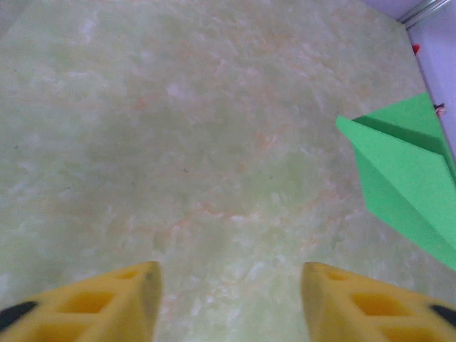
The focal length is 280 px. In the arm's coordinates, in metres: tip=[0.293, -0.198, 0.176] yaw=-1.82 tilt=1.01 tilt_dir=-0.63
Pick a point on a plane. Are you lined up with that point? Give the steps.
Plane: pixel (406, 178)
Going straight down, the gripper lands at: (128, 272)
Offset right in the picture ≈ 0.220 m
Offset up in the picture ≈ 0.089 m
Picture right, in the arm's axes = (cos(yaw), sin(yaw)) = (cos(-1.82), sin(-1.82)) = (-0.247, -0.969)
Picture up, in the arm's axes = (-sin(yaw), cos(yaw)) = (0.969, -0.247)
Move = offset right × picture right + offset up × picture up = 0.220 × (-0.247, -0.969) + 0.089 × (0.969, -0.247) = (0.032, -0.235) m
Goal = tip + move = (0.293, -0.198) + (0.032, -0.235) = (0.325, -0.433) m
Distance to move = √(0.032² + (-0.235)²) = 0.237 m
Lined up (within 0.02 m)? 0.237 ≥ 0.02, so no
